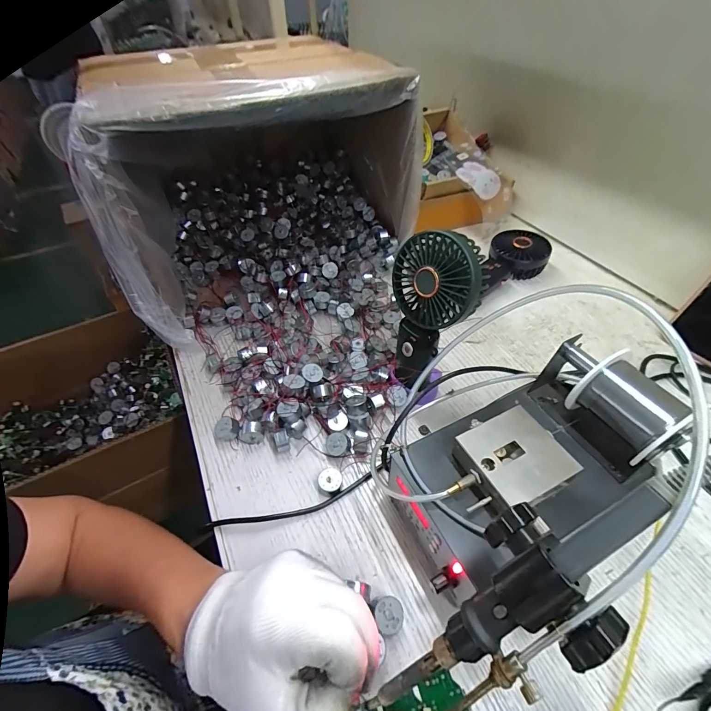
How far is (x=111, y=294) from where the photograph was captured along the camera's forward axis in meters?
1.21

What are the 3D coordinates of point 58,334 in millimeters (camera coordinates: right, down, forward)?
(-506, -35, 622)

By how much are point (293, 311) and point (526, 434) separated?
339mm

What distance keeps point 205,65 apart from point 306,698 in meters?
0.56

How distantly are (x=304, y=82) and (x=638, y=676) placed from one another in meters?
0.56

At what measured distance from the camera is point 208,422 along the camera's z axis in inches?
15.81

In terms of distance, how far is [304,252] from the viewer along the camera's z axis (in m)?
0.53

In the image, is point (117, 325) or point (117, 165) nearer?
point (117, 165)

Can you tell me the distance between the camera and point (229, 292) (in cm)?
50.8

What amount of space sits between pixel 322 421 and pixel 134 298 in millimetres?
256

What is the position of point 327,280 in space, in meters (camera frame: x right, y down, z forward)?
(-0.041, -0.107, 0.526)

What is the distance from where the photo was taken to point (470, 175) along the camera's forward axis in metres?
0.58

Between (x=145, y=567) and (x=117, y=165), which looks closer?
(x=145, y=567)

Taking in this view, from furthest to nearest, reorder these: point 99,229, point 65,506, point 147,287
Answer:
point 147,287
point 99,229
point 65,506

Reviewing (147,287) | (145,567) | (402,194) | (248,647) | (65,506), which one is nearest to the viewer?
(248,647)

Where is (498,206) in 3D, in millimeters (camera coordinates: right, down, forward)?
(239, -250, 611)

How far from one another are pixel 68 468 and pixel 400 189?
569mm

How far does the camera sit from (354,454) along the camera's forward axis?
0.37 meters

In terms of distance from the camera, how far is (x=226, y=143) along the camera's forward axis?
0.49m

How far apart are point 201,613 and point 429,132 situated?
71.7 cm

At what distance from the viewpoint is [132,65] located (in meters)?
0.40

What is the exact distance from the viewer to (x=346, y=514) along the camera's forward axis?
33.5 cm

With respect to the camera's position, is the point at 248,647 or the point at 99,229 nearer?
the point at 248,647
